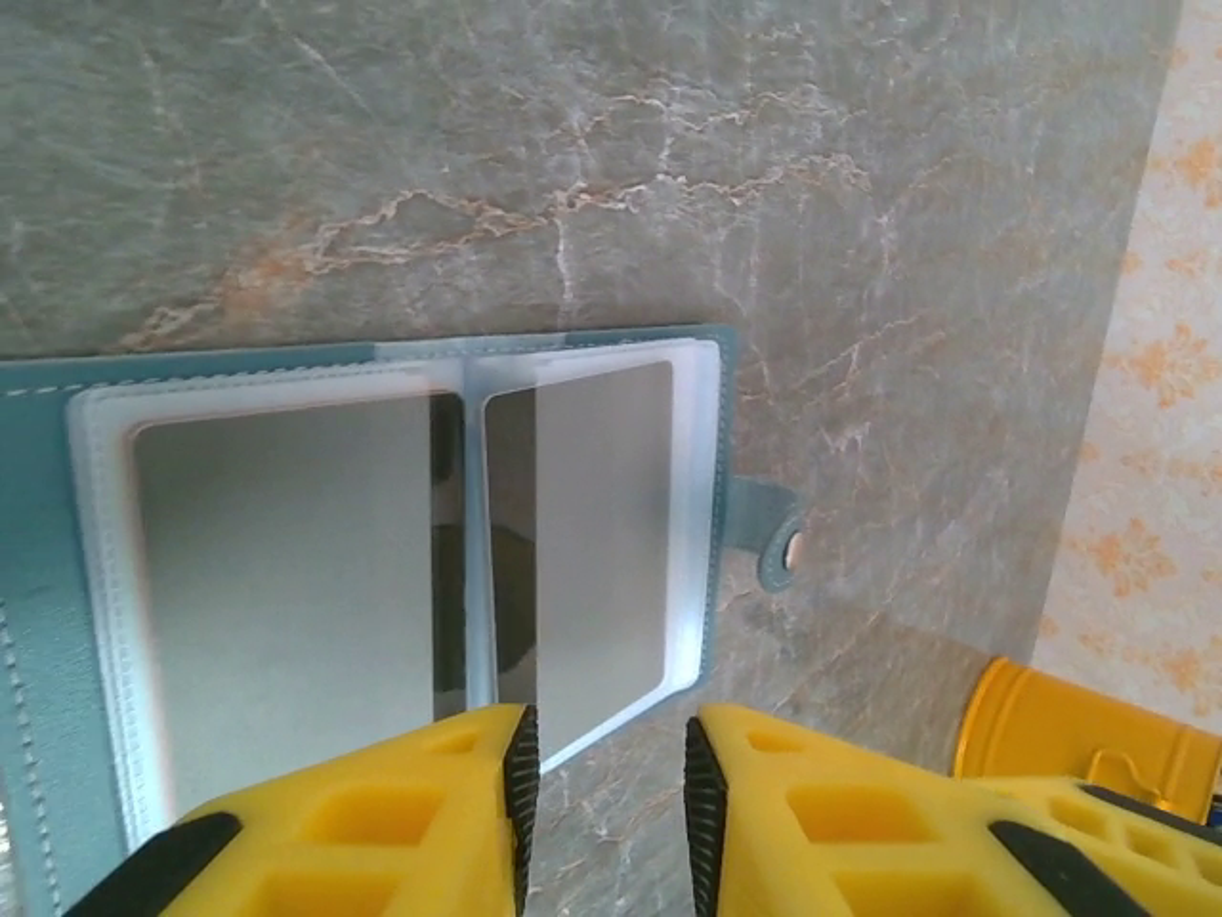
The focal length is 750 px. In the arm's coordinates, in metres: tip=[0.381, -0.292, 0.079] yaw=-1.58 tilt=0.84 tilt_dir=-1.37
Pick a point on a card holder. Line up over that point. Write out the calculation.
Card holder: at (277, 558)
Where the gripper would land: (377, 600)
Gap right in the image ≈ -0.015 m
Gap up in the image ≈ 0.013 m
Image right, in the arm's axes = (cos(yaw), sin(yaw)) = (cos(-1.58), sin(-1.58)) = (-0.009, -1.000)
Image up, in the arm's axes = (-sin(yaw), cos(yaw)) = (1.000, -0.009)
Move = gap right × image right + gap up × image up = -0.015 × (-0.009, -1.000) + 0.013 × (1.000, -0.009) = (0.013, 0.015) m
New position = tip + move = (0.381, -0.292) + (0.013, 0.015) = (0.394, -0.277) m
Length of the move = √(0.013² + 0.015²) = 0.01985 m
Lined up before the move (within 0.02 m)? 0.01985 < 0.02, so yes
